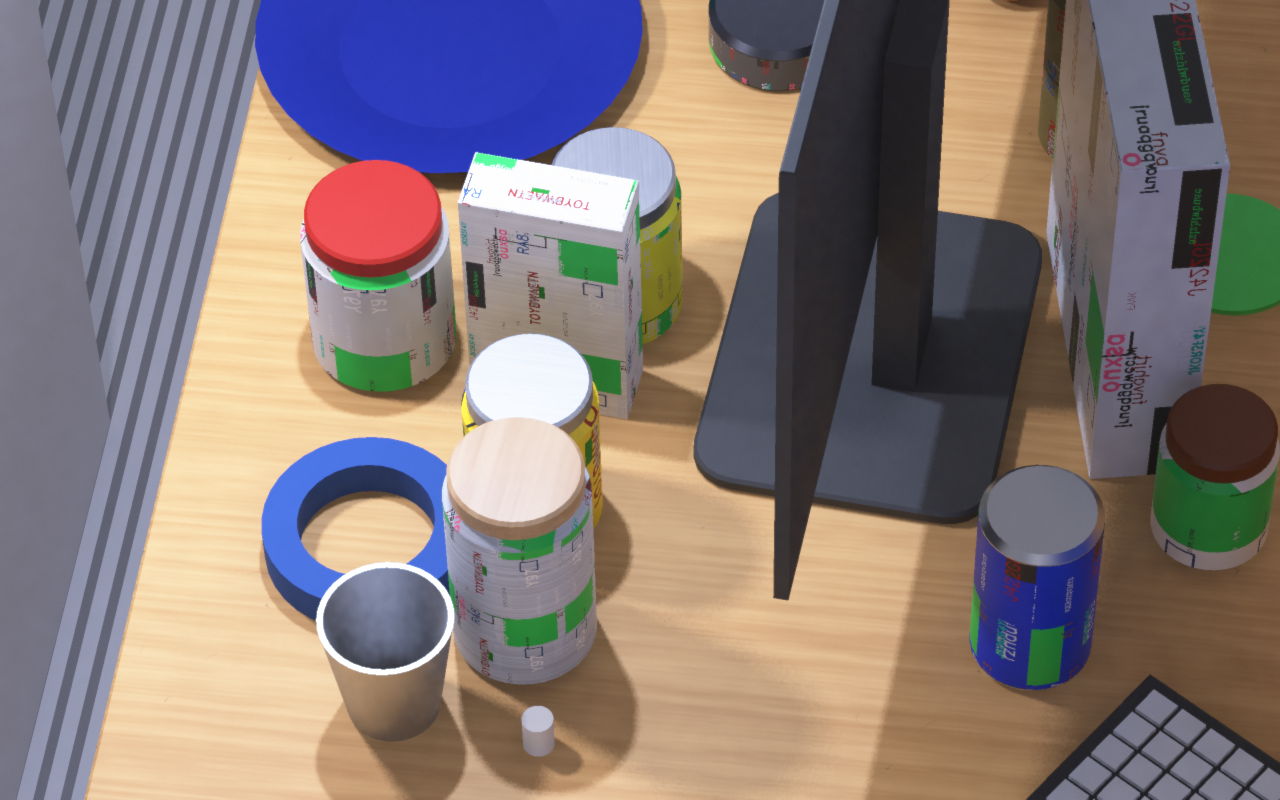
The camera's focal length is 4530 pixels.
### Let me know the depth of the cup seen at (388, 647).
[A] 51 centimetres
[B] 536 centimetres
[C] 112 centimetres
[D] 245 centimetres
D

### Tell me the distance from the camera to the spot at (218, 149).
[A] 261 centimetres
[B] 373 centimetres
[C] 182 centimetres
B

### Camera distance of the jar seen at (1215, 477)?
[A] 130 centimetres
[B] 242 centimetres
[C] 69 centimetres
B

### depth from camera for the box seen at (1134, 219)
[A] 525 centimetres
[B] 352 centimetres
[C] 236 centimetres
C

